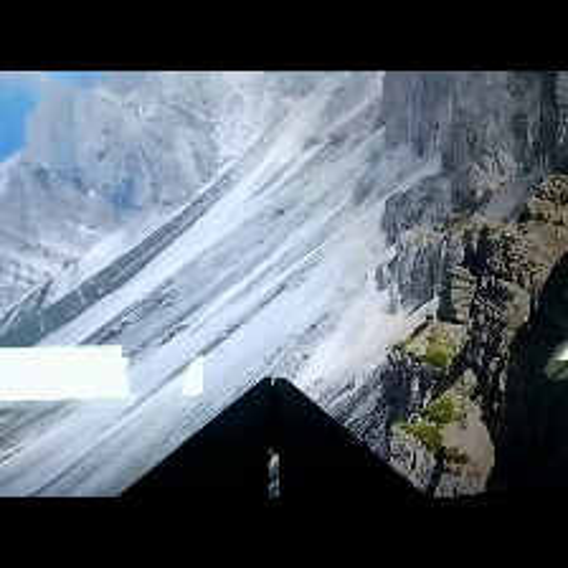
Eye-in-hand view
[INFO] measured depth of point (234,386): 17 inches
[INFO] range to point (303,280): 17 inches
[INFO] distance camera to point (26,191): 16 inches
